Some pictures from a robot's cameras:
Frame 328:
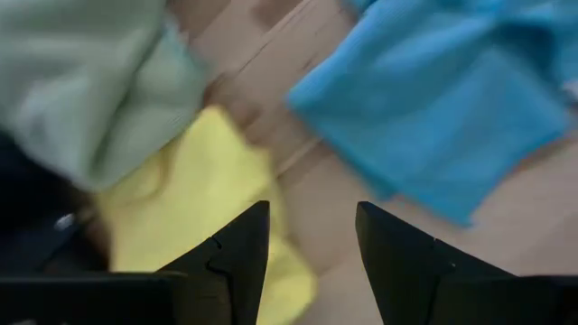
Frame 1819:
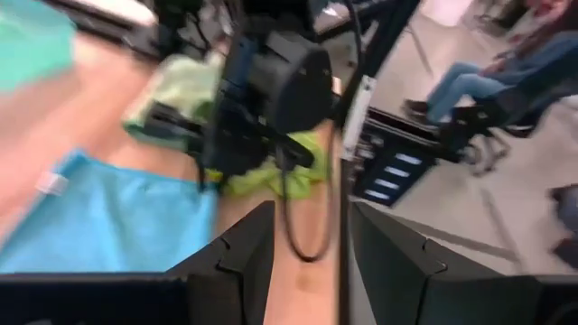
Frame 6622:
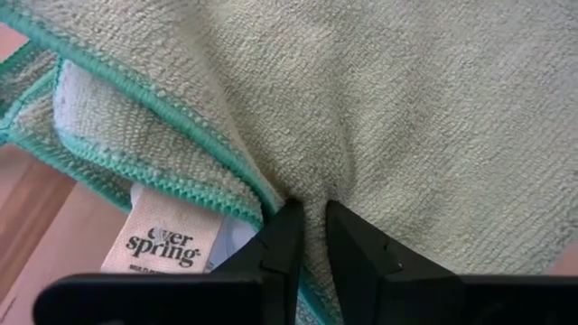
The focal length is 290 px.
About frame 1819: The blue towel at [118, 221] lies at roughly 328 millimeters from the camera.
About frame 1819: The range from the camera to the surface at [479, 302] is 46 millimeters.
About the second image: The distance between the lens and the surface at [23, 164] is 337 millimeters.
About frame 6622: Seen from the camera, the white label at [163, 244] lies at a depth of 90 millimeters.
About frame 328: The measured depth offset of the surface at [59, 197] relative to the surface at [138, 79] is 35 millimeters.
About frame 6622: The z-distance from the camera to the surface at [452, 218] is 102 millimeters.
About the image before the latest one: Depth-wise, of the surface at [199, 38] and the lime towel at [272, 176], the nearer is the lime towel at [272, 176].
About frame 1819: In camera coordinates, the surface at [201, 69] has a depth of 493 millimeters.
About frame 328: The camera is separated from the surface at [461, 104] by 209 millimeters.
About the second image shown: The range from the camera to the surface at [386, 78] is 2977 millimeters.
